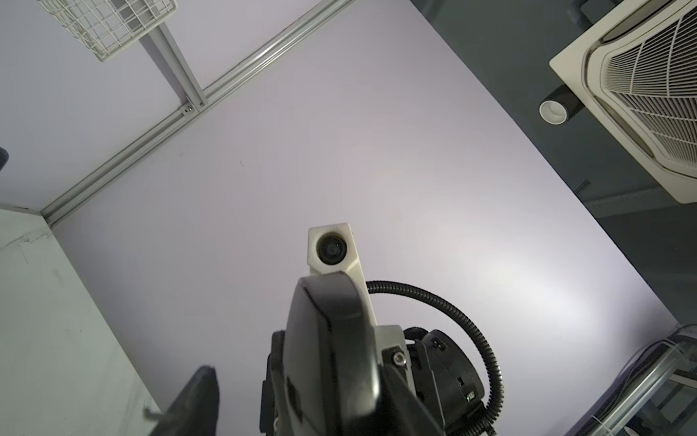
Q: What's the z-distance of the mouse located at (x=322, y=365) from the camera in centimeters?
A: It's about 8.7 cm away.
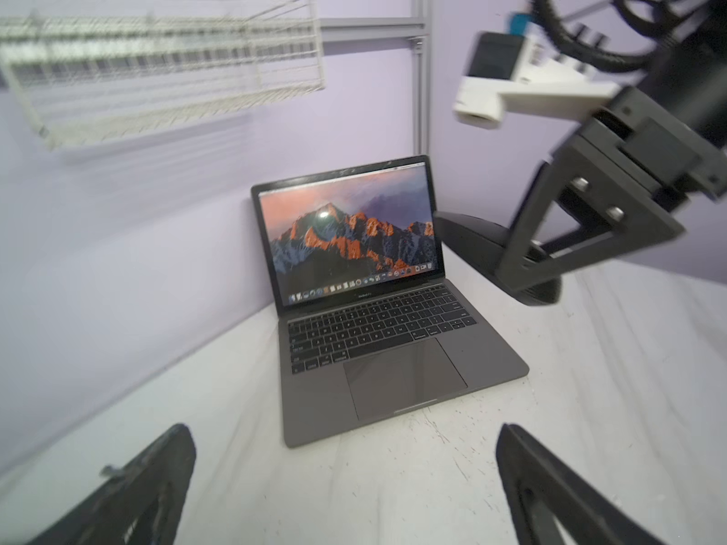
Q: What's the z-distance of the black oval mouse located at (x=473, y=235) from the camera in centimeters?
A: It's about 20.6 cm away.
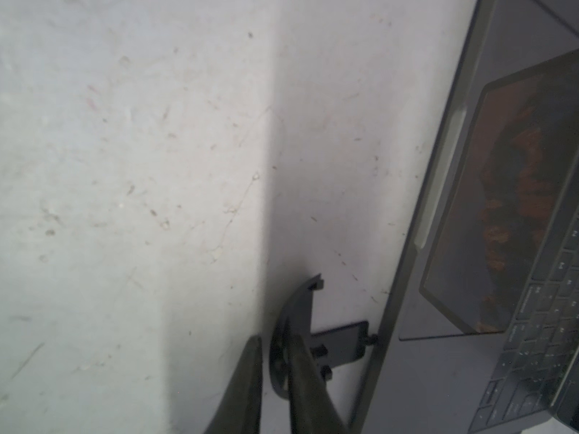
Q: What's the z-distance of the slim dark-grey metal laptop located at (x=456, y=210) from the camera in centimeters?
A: It's about 11.3 cm away.
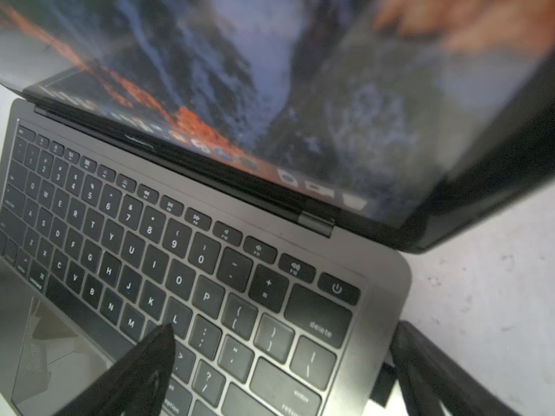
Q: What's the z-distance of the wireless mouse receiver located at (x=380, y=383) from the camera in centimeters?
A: It's about 10.0 cm away.
